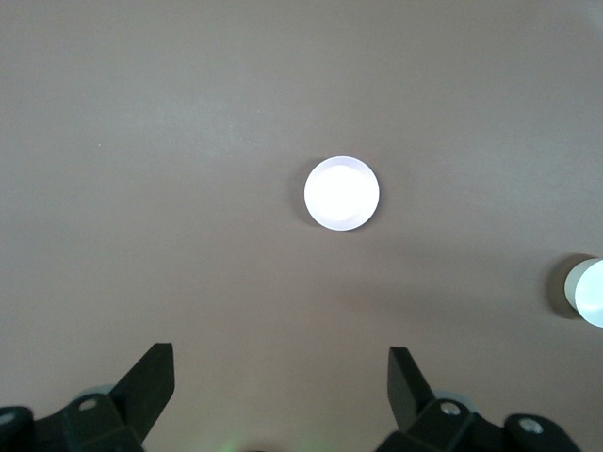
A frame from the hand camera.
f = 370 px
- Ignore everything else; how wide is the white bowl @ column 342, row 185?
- 12cm
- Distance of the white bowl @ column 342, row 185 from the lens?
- 62cm
